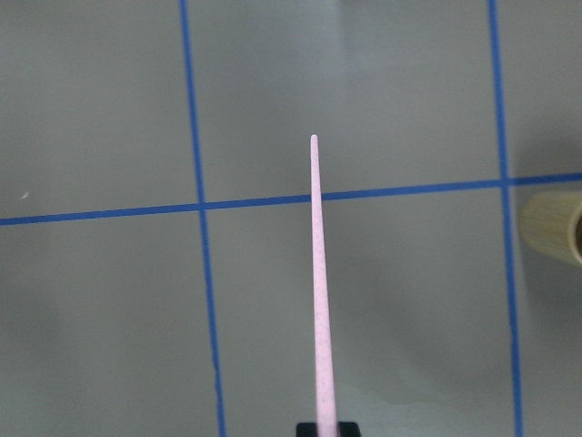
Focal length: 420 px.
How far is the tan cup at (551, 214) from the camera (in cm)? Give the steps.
Actual size ≈ 7.8 cm
Edges: (551, 191), (551, 255)
Size in pixels = 255 − 191 = 64 px
Depth = focal length × actual size ÷ size in pixels = 420 × 7.8 ÷ 64 = 51.2 cm
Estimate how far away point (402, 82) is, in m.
0.54
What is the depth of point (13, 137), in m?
0.62
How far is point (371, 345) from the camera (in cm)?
56.8
